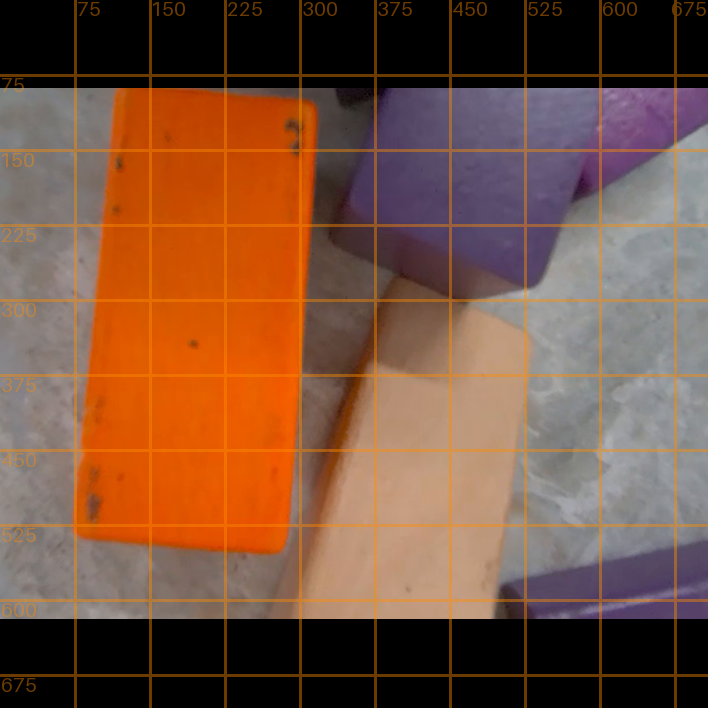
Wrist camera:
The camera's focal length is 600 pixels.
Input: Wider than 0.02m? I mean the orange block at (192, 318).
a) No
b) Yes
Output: b)
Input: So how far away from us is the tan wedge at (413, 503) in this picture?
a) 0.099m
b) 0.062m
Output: a)
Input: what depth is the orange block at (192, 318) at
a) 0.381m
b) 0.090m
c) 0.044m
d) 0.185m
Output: b)
